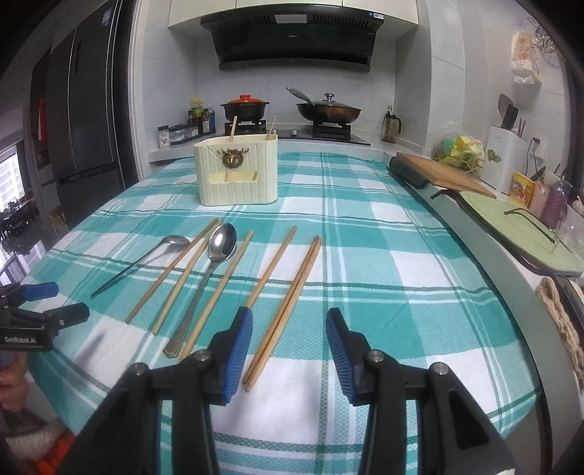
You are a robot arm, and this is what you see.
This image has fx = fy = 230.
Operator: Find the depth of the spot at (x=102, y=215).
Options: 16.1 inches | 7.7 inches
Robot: 16.1 inches
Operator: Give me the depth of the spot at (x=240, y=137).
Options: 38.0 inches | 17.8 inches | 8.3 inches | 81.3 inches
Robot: 17.8 inches
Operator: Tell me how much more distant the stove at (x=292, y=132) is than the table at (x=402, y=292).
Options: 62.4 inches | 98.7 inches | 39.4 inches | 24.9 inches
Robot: 24.9 inches
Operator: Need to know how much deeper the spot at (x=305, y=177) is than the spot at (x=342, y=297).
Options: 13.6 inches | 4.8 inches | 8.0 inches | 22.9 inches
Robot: 13.6 inches
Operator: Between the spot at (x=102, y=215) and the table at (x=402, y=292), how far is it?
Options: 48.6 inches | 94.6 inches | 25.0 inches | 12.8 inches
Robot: 25.0 inches
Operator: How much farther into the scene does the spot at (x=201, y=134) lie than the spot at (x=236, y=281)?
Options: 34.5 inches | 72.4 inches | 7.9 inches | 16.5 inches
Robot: 34.5 inches
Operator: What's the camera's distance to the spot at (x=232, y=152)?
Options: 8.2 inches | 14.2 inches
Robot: 14.2 inches
